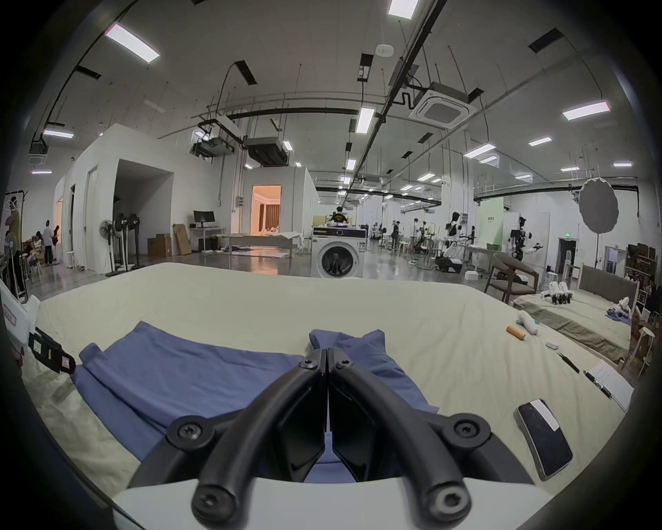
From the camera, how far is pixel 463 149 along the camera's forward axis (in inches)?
220.67

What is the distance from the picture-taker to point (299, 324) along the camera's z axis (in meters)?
0.503

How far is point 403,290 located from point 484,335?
471 millimetres

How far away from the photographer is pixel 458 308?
0.640 metres

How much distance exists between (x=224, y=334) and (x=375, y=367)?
0.346 meters

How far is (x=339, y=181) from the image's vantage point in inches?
347.54

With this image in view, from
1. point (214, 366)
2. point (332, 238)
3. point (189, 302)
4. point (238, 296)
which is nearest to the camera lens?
point (214, 366)

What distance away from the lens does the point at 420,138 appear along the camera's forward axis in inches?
271.09

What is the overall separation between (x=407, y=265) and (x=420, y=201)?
4157 millimetres

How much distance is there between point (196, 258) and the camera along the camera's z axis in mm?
4295

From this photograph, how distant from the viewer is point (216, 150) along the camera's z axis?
4988mm

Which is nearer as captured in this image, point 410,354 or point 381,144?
point 410,354

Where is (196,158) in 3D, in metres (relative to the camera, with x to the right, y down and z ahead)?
(-4.269, -3.376, 4.601)

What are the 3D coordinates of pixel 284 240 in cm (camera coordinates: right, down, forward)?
(-49.3, -26.6, 202.9)

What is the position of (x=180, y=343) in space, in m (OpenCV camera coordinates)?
(-0.334, 0.173, 0.328)

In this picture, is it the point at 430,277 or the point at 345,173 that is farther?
the point at 345,173

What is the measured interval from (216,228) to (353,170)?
20.076 feet

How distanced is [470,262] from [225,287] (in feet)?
24.083

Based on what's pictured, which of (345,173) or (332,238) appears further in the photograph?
(345,173)

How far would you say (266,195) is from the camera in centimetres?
720.6

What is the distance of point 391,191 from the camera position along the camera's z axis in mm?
8124

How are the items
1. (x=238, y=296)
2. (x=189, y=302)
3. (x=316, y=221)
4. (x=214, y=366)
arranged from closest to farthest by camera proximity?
(x=214, y=366) < (x=189, y=302) < (x=238, y=296) < (x=316, y=221)

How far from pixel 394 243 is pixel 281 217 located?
4.584m
